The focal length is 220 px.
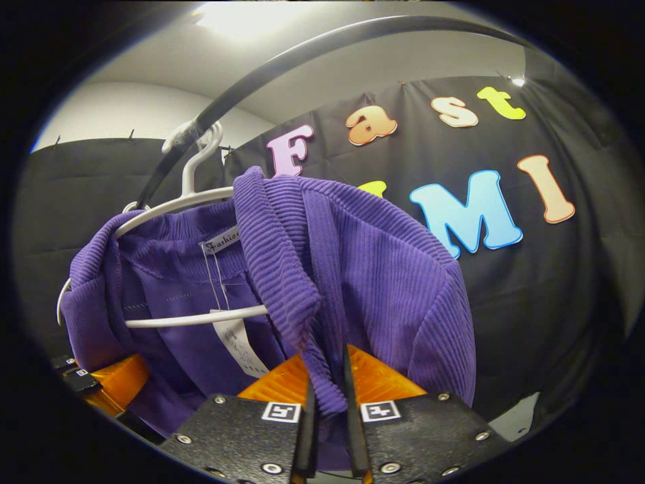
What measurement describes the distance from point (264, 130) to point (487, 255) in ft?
8.513

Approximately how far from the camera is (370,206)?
142mm

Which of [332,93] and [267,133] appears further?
[332,93]

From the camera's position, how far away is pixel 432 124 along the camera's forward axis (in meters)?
0.711

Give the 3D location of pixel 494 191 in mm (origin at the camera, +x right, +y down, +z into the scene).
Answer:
(620, -212, 576)

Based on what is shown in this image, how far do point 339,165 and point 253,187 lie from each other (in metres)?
0.875

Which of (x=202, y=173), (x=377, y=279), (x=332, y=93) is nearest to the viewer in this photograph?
(x=377, y=279)

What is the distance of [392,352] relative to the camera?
0.110 metres

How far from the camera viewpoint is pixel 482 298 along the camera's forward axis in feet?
1.854

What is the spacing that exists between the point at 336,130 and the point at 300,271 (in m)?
1.057

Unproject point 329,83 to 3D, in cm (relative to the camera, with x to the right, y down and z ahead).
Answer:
(5.6, -211.0, 186.4)

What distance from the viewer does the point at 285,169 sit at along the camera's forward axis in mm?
1018

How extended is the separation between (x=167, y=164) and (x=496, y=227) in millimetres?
865

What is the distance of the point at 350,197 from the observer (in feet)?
0.465

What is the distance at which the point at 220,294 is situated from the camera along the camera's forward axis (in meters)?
0.163

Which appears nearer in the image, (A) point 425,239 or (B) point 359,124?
(A) point 425,239

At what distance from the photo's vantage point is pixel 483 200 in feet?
1.972

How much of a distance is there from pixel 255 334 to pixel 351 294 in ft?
0.309

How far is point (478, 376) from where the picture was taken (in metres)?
0.496

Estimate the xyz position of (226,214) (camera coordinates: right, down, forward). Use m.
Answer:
(-0.076, -0.024, 0.156)

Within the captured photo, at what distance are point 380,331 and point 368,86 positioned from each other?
118.30 inches

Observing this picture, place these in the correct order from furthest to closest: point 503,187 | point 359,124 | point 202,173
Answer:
point 202,173 > point 359,124 > point 503,187

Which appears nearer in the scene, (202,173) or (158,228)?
(158,228)
